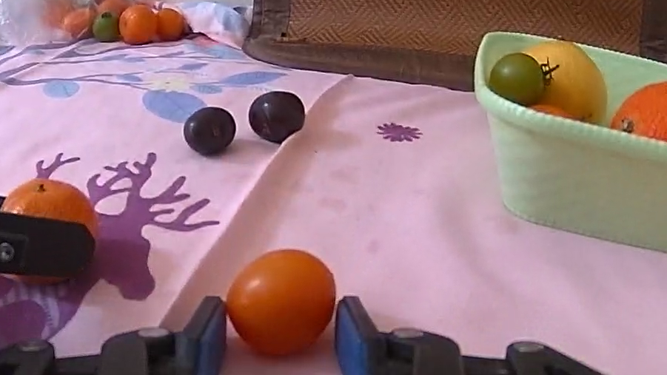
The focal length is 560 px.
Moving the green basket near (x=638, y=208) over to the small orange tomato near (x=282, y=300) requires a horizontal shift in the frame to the left.
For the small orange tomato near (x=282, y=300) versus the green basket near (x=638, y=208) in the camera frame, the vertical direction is down.
